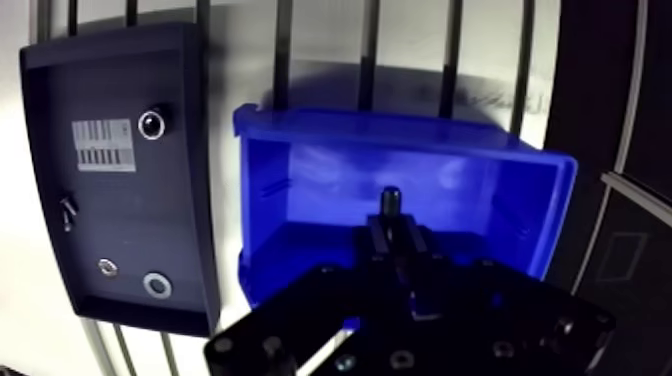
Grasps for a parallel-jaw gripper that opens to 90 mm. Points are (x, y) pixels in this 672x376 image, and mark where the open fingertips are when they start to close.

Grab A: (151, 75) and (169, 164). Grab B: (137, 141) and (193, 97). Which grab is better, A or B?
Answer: A

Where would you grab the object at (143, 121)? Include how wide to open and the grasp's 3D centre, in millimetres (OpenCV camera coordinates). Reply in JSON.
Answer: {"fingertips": [[145, 93], [171, 149]], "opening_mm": 40, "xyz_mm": [-101, -44, 220]}

